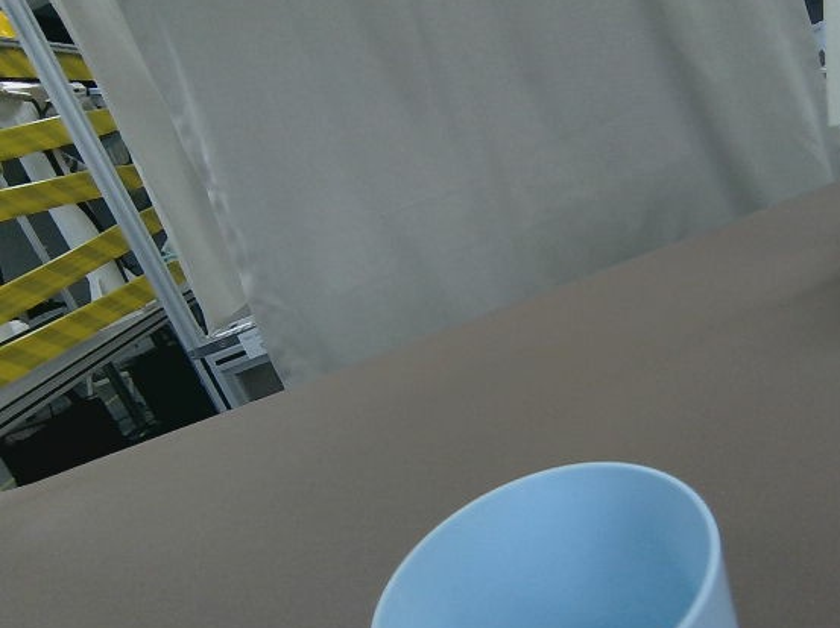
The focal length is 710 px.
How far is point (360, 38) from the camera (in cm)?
113.2
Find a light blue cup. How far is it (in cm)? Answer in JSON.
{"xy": [582, 568], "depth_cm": 19.1}
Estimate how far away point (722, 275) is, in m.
0.513
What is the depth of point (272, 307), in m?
1.244
